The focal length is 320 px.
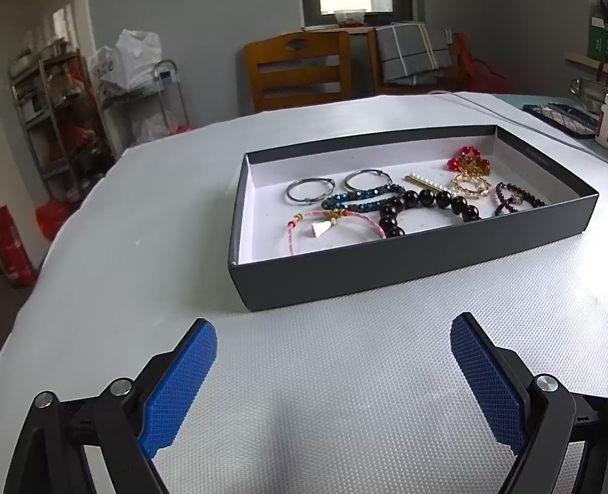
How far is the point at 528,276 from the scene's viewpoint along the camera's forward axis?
0.601ft

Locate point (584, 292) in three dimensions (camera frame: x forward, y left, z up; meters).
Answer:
(0.157, -0.199, -0.036)

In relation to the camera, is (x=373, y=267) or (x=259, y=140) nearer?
(x=373, y=267)

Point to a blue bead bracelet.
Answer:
(358, 195)

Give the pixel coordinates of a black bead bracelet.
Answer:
[429, 202]

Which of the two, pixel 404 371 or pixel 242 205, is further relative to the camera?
pixel 242 205

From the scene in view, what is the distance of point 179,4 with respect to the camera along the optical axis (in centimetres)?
90.9

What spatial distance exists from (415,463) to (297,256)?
0.12 meters

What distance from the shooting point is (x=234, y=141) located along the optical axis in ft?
1.53

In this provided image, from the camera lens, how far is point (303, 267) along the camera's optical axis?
0.588 ft

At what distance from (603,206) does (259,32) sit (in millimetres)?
1279

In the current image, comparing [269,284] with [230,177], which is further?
[230,177]

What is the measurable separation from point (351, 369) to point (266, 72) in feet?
4.09

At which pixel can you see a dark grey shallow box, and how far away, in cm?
(412,255), 18.5 cm

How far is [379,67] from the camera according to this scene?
1046 mm

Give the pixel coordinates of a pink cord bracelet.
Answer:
(329, 224)

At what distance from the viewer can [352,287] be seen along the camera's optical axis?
19.6cm

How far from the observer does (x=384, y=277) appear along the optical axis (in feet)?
0.64

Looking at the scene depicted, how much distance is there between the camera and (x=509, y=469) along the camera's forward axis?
0.10 meters

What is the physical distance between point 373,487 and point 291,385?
0.07m

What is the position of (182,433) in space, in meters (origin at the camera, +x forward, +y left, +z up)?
(0.140, 0.068, -0.101)
